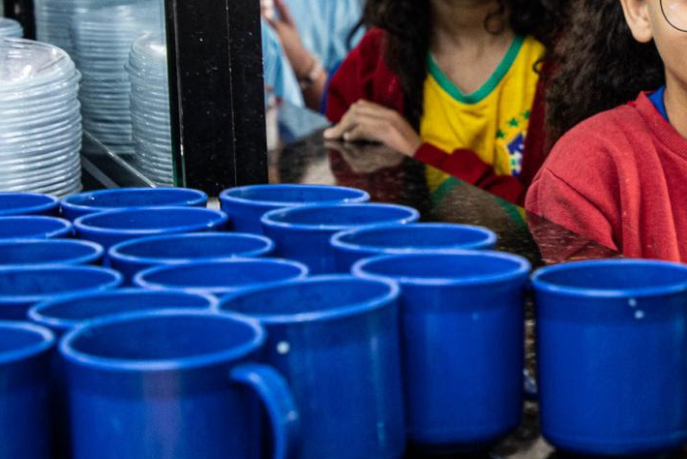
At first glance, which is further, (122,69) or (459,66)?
(459,66)

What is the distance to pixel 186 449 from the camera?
0.88 meters

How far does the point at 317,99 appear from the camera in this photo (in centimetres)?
343

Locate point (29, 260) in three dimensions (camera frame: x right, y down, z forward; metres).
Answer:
(-0.22, 0.02, 1.16)

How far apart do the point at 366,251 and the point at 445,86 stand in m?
1.52

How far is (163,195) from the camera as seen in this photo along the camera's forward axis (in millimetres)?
1358

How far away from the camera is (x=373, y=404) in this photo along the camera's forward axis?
93 cm

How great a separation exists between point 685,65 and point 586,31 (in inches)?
11.3

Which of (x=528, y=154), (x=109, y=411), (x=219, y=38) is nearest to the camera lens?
(x=109, y=411)

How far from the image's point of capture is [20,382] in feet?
2.94

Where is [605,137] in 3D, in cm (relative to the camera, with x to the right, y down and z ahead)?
(29, -10, 183)

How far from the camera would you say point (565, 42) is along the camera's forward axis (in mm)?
2116

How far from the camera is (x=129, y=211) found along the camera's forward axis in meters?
1.25

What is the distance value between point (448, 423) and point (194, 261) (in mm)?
213

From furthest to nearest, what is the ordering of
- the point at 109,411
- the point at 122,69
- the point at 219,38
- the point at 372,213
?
the point at 122,69
the point at 219,38
the point at 372,213
the point at 109,411

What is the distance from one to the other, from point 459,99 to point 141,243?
146 cm

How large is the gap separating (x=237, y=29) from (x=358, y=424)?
2.22 feet

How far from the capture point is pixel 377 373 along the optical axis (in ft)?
3.07

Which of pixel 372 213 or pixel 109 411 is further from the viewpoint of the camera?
pixel 372 213

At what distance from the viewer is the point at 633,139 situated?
182cm

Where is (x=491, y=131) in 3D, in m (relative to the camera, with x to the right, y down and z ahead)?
(0.23, -0.15, 2.55)

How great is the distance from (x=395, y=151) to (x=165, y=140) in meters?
0.74

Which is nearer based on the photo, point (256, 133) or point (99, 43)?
point (256, 133)
